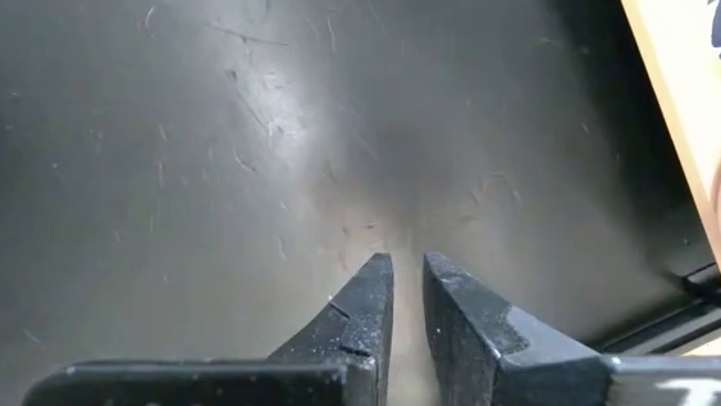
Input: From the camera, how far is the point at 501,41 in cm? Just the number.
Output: 25
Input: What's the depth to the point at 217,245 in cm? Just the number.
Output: 27
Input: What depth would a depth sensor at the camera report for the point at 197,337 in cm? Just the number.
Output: 28
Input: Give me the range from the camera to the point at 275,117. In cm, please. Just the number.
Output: 26
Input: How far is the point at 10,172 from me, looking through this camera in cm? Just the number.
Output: 27
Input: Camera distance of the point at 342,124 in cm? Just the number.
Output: 26
